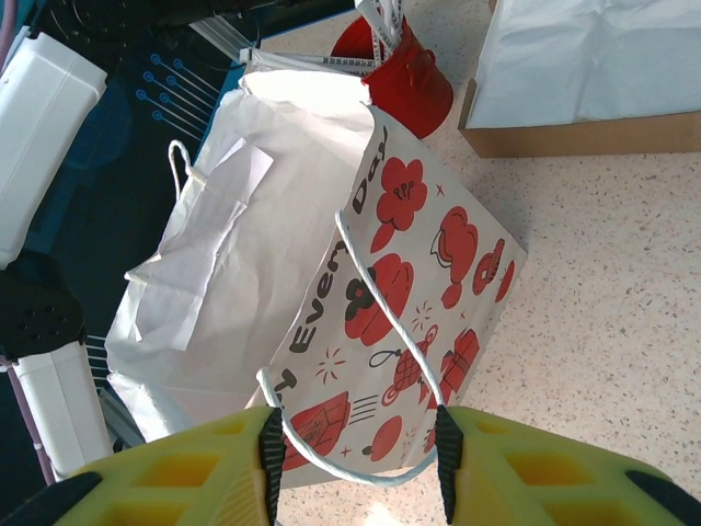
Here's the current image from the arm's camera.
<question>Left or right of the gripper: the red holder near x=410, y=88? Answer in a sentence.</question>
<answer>Horizontally, the red holder near x=410, y=88 is offset from the gripper to the right.</answer>
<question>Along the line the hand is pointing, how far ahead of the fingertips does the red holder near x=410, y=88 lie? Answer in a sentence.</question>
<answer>The forward offset of the red holder near x=410, y=88 from the gripper's fingertips along the tool axis is 41 centimeters.</answer>
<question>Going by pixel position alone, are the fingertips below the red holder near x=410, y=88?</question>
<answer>Yes.</answer>
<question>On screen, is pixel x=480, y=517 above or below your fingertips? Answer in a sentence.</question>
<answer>Pixel x=480, y=517 appears below the fingertips in the picture.</answer>
